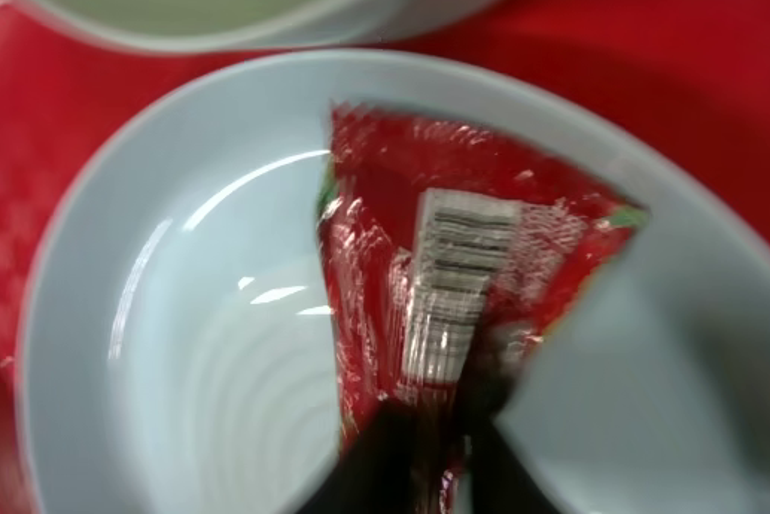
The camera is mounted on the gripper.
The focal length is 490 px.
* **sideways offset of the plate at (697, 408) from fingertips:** 5 cm right
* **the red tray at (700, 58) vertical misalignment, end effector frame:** 7 cm up
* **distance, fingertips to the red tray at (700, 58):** 8 cm
